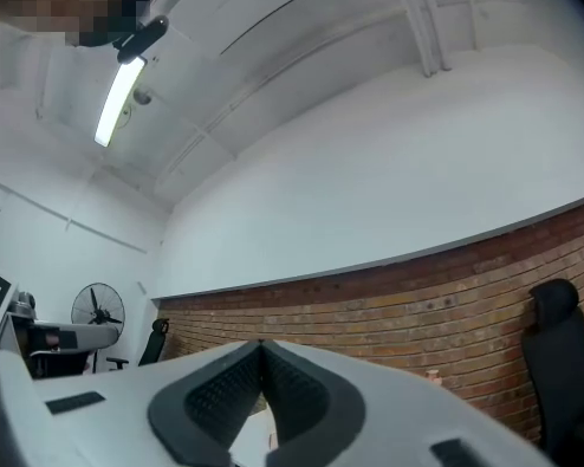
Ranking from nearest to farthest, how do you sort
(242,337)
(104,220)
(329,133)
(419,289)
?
(419,289), (242,337), (329,133), (104,220)

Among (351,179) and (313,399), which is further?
(351,179)

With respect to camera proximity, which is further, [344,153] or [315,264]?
[344,153]

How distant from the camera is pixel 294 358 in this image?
0.080 m

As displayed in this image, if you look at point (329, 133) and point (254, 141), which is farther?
point (254, 141)

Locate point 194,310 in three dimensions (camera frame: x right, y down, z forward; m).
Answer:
(-0.964, 0.767, 1.498)

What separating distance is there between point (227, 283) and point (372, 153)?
52.03 inches

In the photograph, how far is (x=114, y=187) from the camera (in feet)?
6.400

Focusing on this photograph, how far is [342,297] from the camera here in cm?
91.9

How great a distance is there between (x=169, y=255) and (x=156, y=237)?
2.328 ft

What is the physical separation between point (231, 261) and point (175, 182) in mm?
1950

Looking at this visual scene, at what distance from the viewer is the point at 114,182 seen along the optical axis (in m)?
1.964

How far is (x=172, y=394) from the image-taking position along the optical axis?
0.129 feet

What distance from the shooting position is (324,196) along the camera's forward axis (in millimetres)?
1101

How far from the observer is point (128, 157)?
72.15 inches

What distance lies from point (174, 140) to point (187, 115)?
40.5cm

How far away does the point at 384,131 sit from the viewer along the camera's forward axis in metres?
1.067

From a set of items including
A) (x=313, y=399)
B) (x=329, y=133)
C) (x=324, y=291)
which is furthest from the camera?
(x=329, y=133)

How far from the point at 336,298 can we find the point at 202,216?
1.703 m

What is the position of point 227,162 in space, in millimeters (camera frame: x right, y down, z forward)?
(-815, -945, 2158)

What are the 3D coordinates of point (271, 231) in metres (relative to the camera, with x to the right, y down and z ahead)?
(-0.141, -0.018, 1.213)

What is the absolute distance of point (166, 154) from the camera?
1.949m

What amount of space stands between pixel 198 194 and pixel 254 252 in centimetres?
167.9
